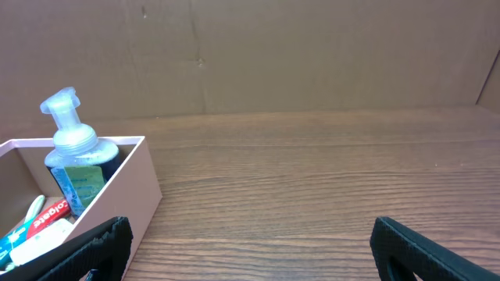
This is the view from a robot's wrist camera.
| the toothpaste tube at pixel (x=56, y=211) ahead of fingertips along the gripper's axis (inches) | 7.2 |
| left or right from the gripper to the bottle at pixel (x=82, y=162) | left |
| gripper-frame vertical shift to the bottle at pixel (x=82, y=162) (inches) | down by 2.8 |
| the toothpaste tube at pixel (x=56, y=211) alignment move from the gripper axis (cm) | left by 24.9 / down by 15.0 |
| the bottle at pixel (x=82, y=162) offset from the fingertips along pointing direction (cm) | 17.7 |
